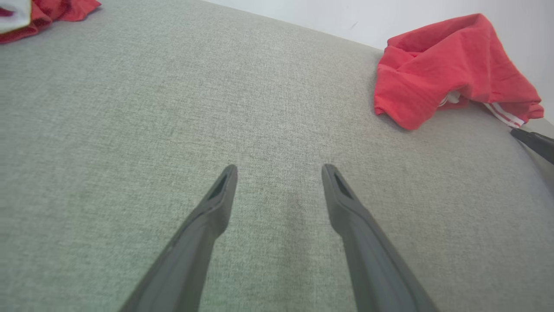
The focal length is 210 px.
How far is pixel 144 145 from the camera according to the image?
0.13 m

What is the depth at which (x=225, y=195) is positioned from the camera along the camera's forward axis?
89mm

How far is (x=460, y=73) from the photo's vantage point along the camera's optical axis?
18.2cm

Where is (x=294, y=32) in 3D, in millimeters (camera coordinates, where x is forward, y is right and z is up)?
(301, 24, 194)

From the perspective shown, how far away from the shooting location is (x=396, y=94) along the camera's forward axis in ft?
0.63

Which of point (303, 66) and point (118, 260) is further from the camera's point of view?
point (303, 66)

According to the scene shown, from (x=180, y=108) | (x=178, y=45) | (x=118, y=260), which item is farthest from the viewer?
(x=178, y=45)

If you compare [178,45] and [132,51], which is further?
[178,45]

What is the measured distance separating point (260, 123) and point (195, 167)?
0.06m

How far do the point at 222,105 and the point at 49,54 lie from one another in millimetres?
149

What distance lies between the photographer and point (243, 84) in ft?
0.62

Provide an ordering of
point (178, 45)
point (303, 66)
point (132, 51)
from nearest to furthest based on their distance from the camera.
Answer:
point (132, 51), point (178, 45), point (303, 66)

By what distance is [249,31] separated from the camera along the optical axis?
0.26 m

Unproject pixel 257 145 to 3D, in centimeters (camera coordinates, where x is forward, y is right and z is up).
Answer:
(15.4, -1.4, 1.5)

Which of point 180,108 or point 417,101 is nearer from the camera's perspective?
point 180,108

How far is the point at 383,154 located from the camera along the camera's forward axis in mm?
179

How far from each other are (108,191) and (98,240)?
1.04 inches

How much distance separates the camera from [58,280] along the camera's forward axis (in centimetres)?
9.1

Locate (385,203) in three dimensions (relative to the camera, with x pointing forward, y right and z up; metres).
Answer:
(0.153, 0.079, -0.028)

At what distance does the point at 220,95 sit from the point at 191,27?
0.13 m

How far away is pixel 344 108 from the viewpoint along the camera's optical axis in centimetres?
20.1

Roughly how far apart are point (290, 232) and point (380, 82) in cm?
17.9

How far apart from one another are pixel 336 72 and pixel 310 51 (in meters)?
0.05
